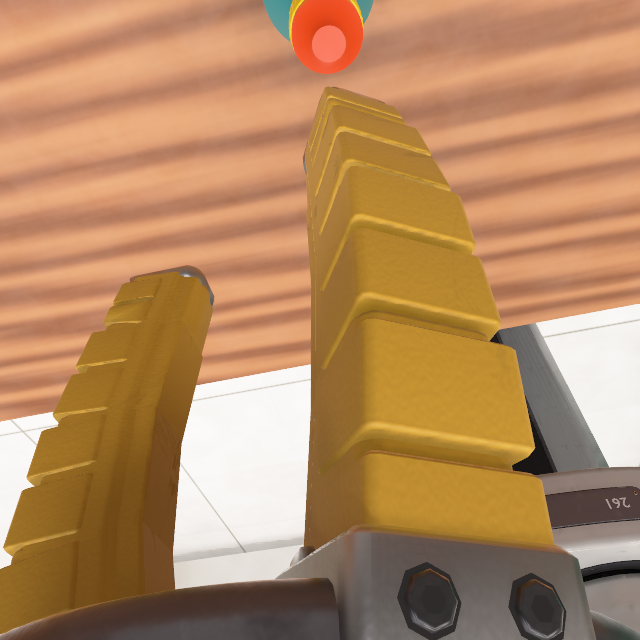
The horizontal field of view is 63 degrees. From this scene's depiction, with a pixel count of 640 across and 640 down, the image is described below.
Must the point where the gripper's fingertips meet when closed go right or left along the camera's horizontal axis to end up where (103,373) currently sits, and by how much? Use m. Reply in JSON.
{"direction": "left", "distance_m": 0.042}

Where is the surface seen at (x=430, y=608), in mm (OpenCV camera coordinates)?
(8, 20, 36)

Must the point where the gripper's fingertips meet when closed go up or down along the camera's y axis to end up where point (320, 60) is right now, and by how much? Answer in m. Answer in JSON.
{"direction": "up", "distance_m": 0.082}

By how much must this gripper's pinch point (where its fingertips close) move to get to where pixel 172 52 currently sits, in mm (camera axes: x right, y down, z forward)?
(-94, -167, 213)

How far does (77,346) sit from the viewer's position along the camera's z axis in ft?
1.743

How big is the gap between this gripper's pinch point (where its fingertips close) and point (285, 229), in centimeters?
31.6

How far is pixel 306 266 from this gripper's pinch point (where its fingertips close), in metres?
0.337

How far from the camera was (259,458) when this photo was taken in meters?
2.040

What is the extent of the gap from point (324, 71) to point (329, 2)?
23 mm

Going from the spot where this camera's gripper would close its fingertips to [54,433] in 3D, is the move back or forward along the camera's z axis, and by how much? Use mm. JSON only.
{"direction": "back", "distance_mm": 36}

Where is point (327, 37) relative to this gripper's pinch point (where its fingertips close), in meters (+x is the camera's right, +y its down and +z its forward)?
(0.008, -0.084, 0.040)

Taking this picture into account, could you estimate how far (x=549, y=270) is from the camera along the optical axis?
19.27 inches

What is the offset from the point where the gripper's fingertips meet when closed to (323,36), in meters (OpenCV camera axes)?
(0.006, -0.085, 0.040)

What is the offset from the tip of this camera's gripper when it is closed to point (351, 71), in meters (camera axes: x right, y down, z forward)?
(0.027, -0.160, 0.225)

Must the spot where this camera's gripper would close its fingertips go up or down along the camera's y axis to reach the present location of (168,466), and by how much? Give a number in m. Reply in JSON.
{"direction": "down", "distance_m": 0.042}

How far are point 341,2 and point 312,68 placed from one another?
24 mm

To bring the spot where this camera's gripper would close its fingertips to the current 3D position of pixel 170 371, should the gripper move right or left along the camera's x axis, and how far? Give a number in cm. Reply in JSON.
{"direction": "left", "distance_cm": 2.7}

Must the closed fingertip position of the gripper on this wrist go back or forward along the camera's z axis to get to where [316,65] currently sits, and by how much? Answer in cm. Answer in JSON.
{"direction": "forward", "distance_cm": 5.4}

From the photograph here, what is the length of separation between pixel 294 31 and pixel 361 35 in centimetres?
2.4

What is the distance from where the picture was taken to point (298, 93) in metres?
0.374
